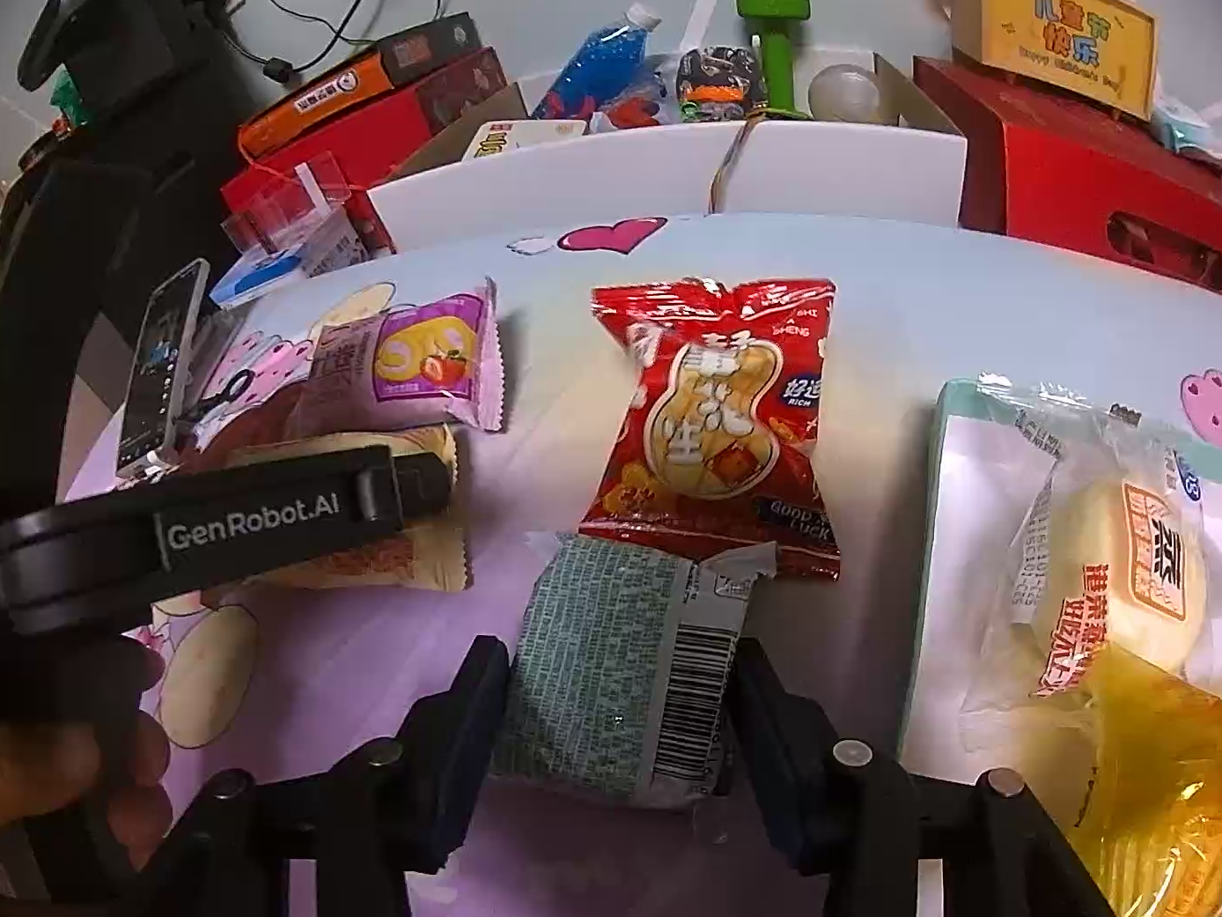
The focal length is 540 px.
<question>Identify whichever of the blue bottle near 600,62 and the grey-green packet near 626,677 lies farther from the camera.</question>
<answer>The blue bottle</answer>
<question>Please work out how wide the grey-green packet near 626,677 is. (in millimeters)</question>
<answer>46 mm</answer>
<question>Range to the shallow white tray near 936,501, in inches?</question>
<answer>5 in</answer>
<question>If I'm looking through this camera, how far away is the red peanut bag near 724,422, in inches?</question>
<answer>5 in</answer>
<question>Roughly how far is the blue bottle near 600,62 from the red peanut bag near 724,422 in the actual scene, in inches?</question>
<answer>19 in</answer>
